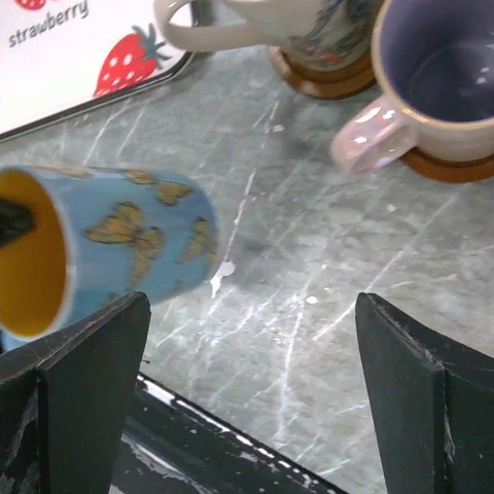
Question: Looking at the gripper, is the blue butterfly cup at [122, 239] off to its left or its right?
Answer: left

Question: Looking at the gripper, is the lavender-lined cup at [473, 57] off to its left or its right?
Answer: right

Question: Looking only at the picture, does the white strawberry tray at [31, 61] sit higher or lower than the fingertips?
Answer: higher

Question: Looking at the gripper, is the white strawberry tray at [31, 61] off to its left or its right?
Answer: left

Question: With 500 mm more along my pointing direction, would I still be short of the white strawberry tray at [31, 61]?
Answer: no

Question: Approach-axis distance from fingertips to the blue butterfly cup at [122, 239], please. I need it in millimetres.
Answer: 59 mm

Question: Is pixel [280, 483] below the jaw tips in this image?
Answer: yes

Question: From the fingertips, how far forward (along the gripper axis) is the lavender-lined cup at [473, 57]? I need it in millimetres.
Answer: 213 mm

